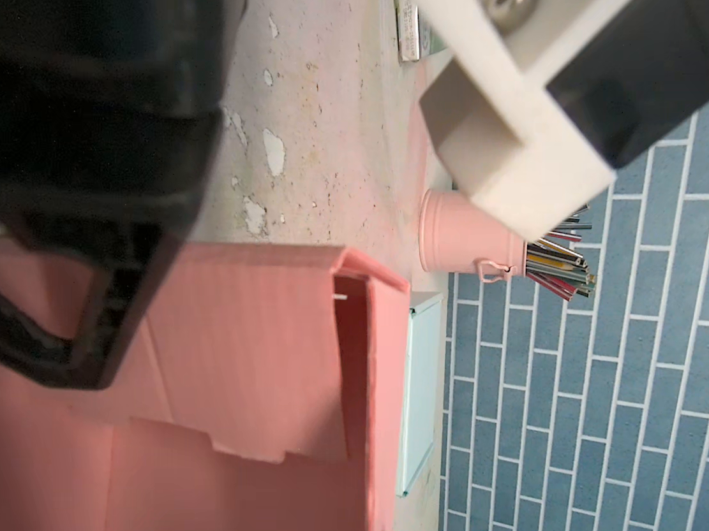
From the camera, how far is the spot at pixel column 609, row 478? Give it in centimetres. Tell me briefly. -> Looks like 65 cm.
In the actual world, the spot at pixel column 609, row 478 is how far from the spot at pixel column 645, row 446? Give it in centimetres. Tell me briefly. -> Estimated: 8 cm.
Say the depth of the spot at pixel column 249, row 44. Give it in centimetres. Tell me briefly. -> 21 cm.
